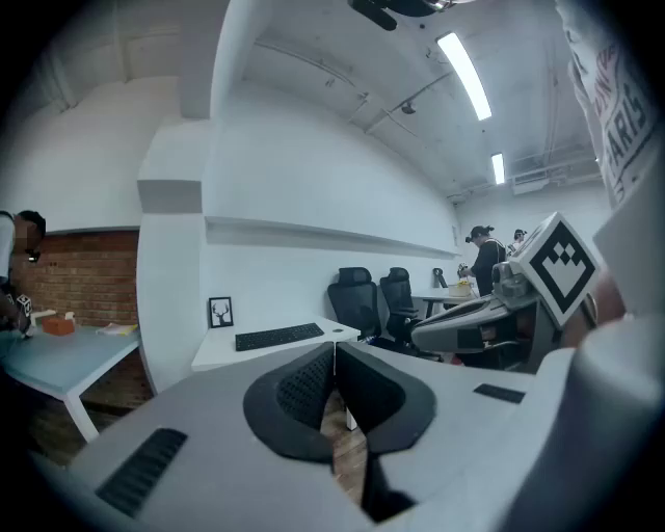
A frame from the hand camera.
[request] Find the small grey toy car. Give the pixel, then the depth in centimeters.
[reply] Small grey toy car not visible.
[request] Find the difference in distance from the camera, the spot at pixel x=216, y=280 versus the keyboard at x=277, y=336.
[reply] 22 cm.
